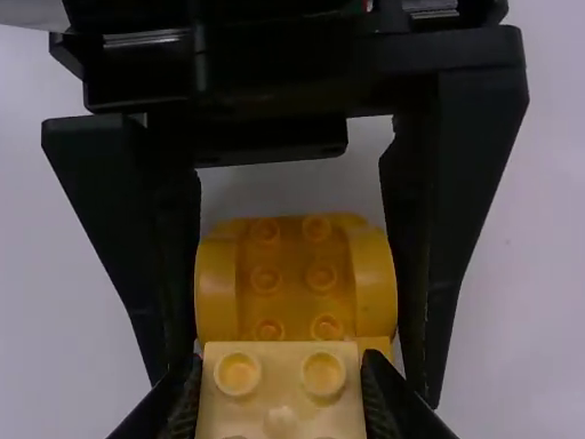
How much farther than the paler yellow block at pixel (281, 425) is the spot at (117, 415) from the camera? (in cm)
5 centimetres.
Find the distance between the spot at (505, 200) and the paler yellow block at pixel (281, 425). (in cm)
13 centimetres.
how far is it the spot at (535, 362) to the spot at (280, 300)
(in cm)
9 centimetres.
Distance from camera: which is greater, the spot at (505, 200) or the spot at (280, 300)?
The spot at (505, 200).
